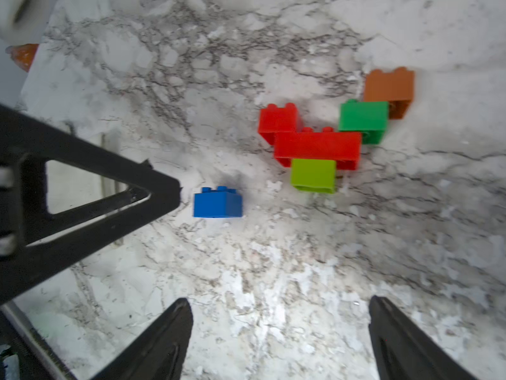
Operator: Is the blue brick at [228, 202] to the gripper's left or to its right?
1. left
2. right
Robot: 1
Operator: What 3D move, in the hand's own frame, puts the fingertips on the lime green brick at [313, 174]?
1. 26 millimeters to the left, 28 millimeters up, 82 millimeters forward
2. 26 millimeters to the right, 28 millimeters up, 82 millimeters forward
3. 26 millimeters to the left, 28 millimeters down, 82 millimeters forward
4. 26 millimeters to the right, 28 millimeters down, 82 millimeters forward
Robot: 2
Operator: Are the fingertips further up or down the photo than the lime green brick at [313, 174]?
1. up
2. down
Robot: 2
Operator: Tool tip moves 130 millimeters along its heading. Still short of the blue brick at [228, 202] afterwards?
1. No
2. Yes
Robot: 1
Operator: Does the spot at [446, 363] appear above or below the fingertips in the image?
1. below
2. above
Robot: 1
